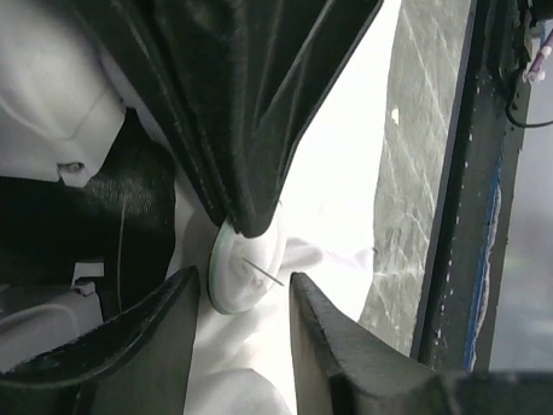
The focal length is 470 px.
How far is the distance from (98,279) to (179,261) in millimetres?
26

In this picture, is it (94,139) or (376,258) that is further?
(376,258)

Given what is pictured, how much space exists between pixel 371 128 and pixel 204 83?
150 mm

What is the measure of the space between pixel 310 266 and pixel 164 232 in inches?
2.59

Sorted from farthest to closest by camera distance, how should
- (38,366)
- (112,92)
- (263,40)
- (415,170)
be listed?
1. (415,170)
2. (112,92)
3. (263,40)
4. (38,366)

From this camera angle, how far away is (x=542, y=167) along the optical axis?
51.8cm

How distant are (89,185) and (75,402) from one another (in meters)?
0.077

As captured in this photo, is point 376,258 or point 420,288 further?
point 420,288

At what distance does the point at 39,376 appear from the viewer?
65 millimetres

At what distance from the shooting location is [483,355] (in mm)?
384

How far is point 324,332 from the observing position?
0.307 ft

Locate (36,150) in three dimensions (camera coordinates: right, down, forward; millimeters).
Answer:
(-57, -14, 111)

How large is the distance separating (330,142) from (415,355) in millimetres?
165

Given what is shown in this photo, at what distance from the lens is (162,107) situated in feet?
0.359

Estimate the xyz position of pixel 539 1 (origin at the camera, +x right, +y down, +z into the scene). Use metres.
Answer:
(0.208, -0.163, 0.384)

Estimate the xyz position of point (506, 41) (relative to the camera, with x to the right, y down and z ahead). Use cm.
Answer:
(17.6, -12.7, 37.0)

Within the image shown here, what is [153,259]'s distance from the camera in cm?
13.9

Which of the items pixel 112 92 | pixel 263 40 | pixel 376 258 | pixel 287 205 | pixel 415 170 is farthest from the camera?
pixel 415 170

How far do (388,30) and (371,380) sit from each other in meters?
0.212

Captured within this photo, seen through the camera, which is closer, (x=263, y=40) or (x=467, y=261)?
(x=263, y=40)

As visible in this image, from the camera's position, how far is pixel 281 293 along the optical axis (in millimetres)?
171

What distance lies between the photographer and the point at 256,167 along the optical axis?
0.407 feet

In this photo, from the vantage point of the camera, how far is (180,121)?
111 mm
